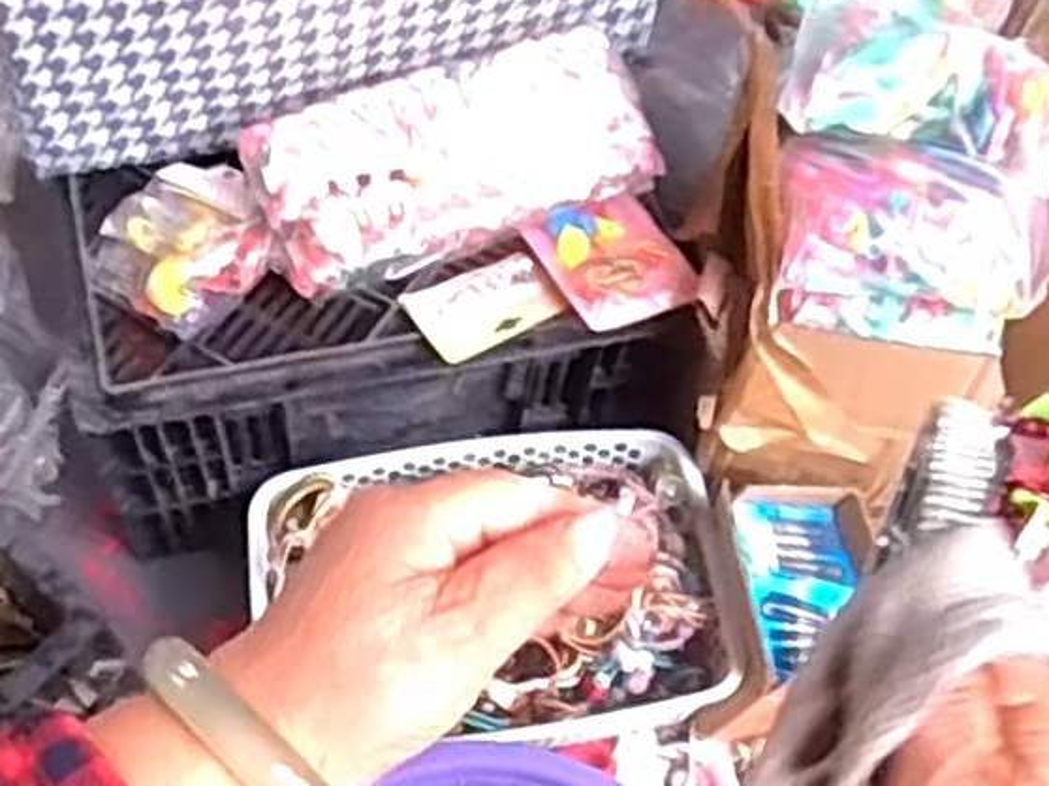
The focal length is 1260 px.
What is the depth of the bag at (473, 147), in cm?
74.5
